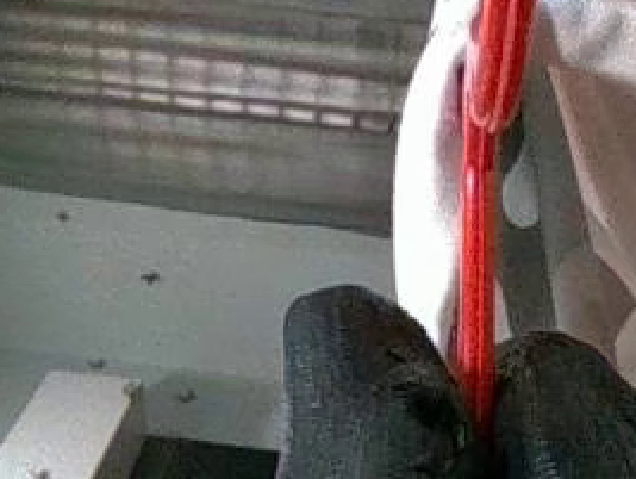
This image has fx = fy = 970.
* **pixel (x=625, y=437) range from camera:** 7 centimeters
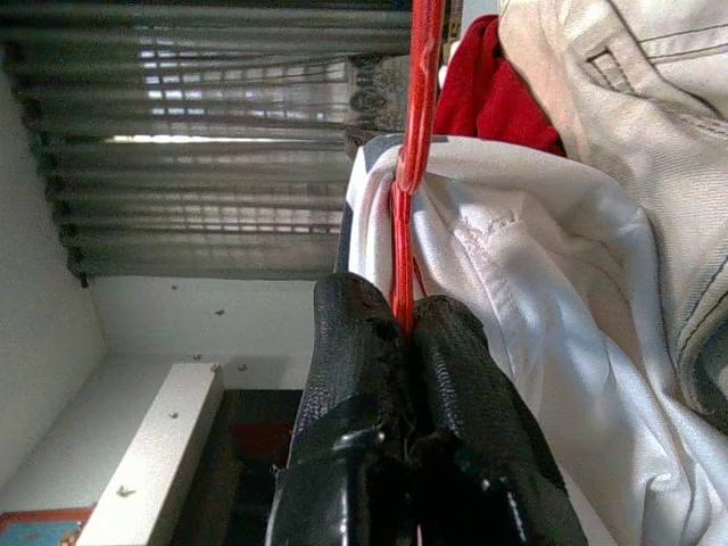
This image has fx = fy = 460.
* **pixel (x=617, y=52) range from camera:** 17 centimeters
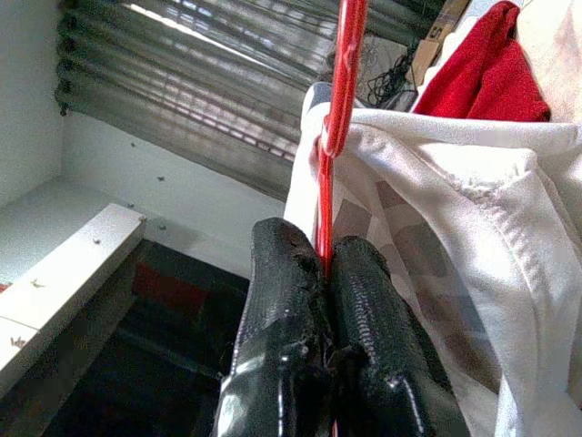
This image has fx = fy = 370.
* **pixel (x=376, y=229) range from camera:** 14 centimeters
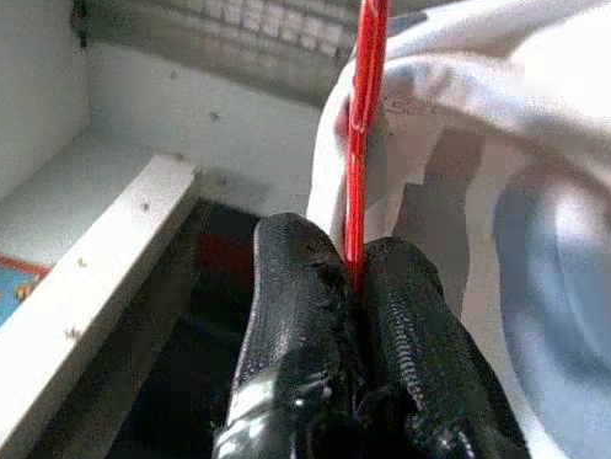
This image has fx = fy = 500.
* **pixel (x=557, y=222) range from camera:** 12 centimeters
